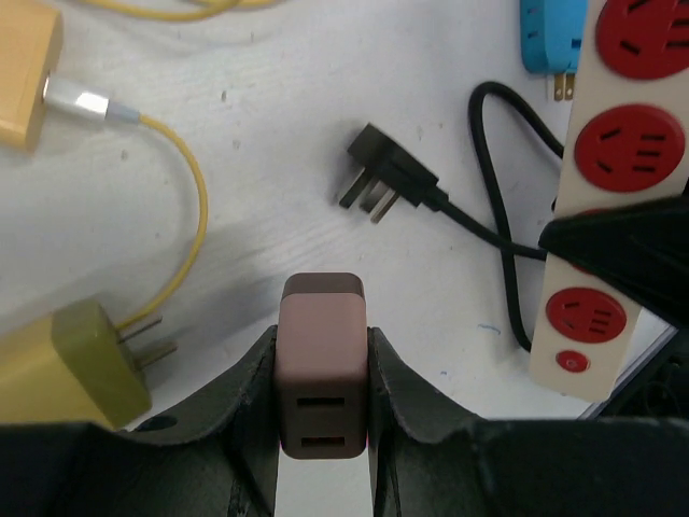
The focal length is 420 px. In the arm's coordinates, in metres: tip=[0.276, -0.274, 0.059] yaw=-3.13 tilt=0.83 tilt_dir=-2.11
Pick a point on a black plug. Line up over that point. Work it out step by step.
Black plug: at (387, 183)
Going straight down, the gripper lands at: (277, 300)
Gap right in the picture ≈ 0.038 m
Gap up in the picture ≈ 0.053 m
Picture right, in the arm's axes = (cos(yaw), sin(yaw)) = (cos(-3.13), sin(-3.13)) = (-1.000, -0.012)
Picture up, in the arm's axes = (-sin(yaw), cos(yaw)) = (0.012, -1.000)
Move = gap right · picture right + gap up · picture up = 0.038 · (-1.000, -0.012) + 0.053 · (0.012, -1.000) = (-0.037, -0.053) m
Goal = tip + move = (0.276, -0.274) + (-0.037, -0.053) = (0.239, -0.327) m
Distance to move = √((-0.037)² + (-0.053)²) = 0.065 m
Already lined up (within 0.02 m)? 0.065 ≥ 0.02, so no
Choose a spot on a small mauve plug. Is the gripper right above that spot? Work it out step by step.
Small mauve plug: at (320, 399)
Going straight down, the gripper lands at: (277, 300)
Gap right in the picture ≈ -0.019 m (as if seen from straight overhead; perspective puts the point's pixel right of the landing spot)
Gap up in the picture ≈ -0.007 m
Picture right, in the arm's axes = (cos(yaw), sin(yaw)) = (cos(-3.13), sin(-3.13)) = (-1.000, -0.012)
Picture up, in the arm's axes = (-sin(yaw), cos(yaw)) = (0.012, -1.000)
Move = gap right · picture right + gap up · picture up = -0.019 · (-1.000, -0.012) + (-0.007) · (0.012, -1.000) = (0.019, 0.007) m
Goal = tip + move = (0.276, -0.274) + (0.019, 0.007) = (0.295, -0.267) m
Distance to move = √(0.019² + 0.007²) = 0.02025 m
Lined up (within 0.02 m)? 0.02025 ≥ 0.02, so no
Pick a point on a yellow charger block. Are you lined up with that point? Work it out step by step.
Yellow charger block: at (25, 71)
Going straight down, the gripper lands at: (277, 300)
Gap right in the picture ≈ -0.081 m
Gap up in the picture ≈ 0.080 m
Picture right, in the arm's axes = (cos(yaw), sin(yaw)) = (cos(-3.13), sin(-3.13)) = (-1.000, -0.012)
Picture up, in the arm's axes = (-sin(yaw), cos(yaw)) = (0.012, -1.000)
Move = gap right · picture right + gap up · picture up = -0.081 · (-1.000, -0.012) + 0.080 · (0.012, -1.000) = (0.082, -0.079) m
Goal = tip + move = (0.276, -0.274) + (0.082, -0.079) = (0.358, -0.353) m
Distance to move = √(0.082² + (-0.079)²) = 0.114 m
Lined up (within 0.02 m)? 0.114 ≥ 0.02, so no
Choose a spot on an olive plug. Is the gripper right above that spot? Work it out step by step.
Olive plug: at (59, 371)
Going straight down, the gripper lands at: (277, 300)
Gap right in the picture ≈ -0.081 m
Gap up in the picture ≈ -0.004 m
Picture right, in the arm's axes = (cos(yaw), sin(yaw)) = (cos(-3.13), sin(-3.13)) = (-1.000, -0.012)
Picture up, in the arm's axes = (-sin(yaw), cos(yaw)) = (0.012, -1.000)
Move = gap right · picture right + gap up · picture up = -0.081 · (-1.000, -0.012) + (-0.004) · (0.012, -1.000) = (0.081, 0.005) m
Goal = tip + move = (0.276, -0.274) + (0.081, 0.005) = (0.357, -0.269) m
Distance to move = √(0.081² + 0.005²) = 0.081 m
Lined up (within 0.02 m)? 0.081 ≥ 0.02, so no
